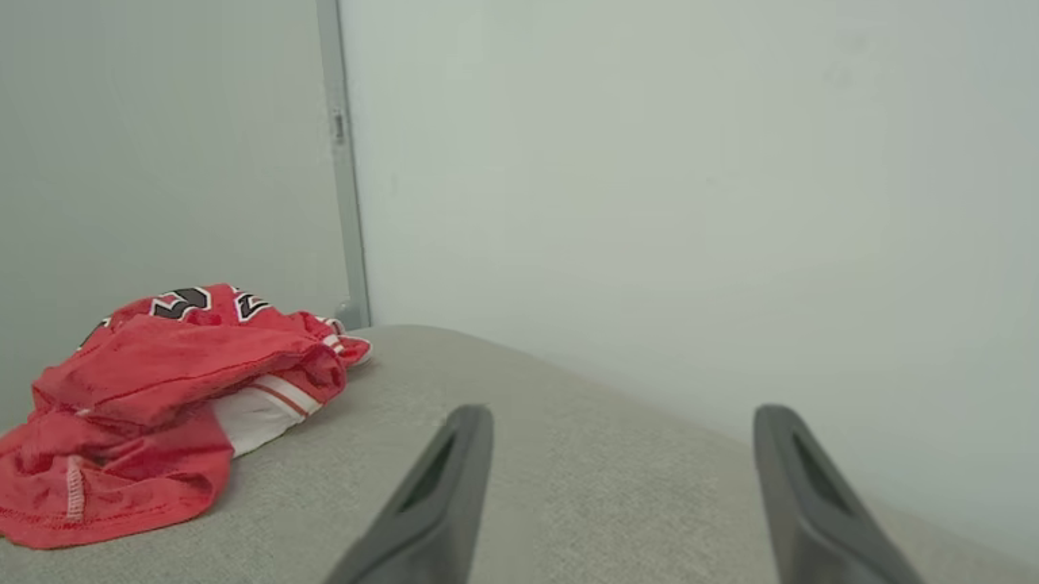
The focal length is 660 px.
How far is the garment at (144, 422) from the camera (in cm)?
39.9
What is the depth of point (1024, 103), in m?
0.452
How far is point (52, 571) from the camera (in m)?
0.319
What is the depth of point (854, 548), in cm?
7.7
